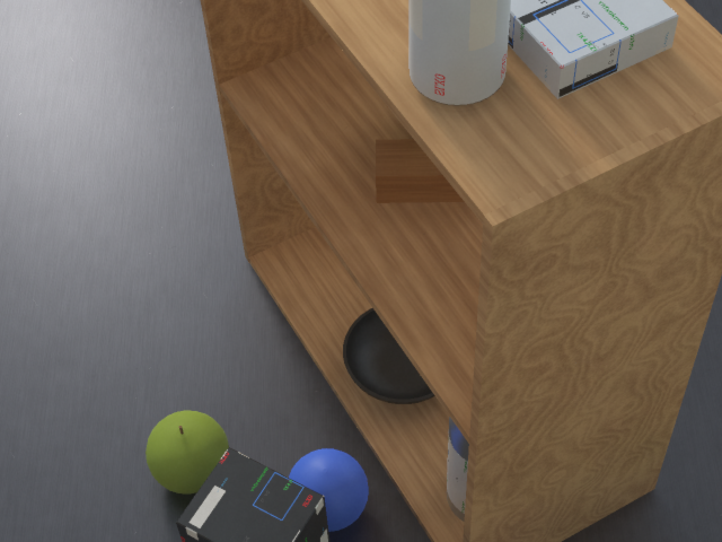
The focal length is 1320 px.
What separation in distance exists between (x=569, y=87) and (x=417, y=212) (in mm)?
273

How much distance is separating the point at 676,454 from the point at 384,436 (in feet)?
0.81

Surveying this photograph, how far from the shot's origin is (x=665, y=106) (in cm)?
71.5

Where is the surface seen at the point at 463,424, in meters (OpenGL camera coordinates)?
(0.067, -0.100, -0.868)

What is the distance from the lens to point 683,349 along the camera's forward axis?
3.002ft

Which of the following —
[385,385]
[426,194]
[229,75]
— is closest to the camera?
[426,194]

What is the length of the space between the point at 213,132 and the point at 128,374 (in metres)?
0.30

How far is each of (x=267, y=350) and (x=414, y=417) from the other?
0.15 metres

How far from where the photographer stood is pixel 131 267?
1.26 meters

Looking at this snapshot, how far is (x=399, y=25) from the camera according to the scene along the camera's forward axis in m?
0.76

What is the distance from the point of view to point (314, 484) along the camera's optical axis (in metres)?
1.04

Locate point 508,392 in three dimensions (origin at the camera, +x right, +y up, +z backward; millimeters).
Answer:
(91, -75, -820)

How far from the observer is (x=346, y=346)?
115.3 cm

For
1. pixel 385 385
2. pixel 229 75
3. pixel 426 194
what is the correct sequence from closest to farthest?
pixel 426 194 < pixel 229 75 < pixel 385 385

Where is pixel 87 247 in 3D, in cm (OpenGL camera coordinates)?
(-26.5, 2.2, -127.2)

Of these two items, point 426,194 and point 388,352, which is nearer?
point 426,194

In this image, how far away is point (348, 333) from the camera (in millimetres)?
1160

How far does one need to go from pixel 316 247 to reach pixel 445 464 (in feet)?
0.85

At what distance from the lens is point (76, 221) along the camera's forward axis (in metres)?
1.29

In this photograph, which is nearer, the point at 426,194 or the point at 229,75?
the point at 426,194

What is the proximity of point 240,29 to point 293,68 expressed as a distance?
0.198ft

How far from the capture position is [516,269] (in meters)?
0.71
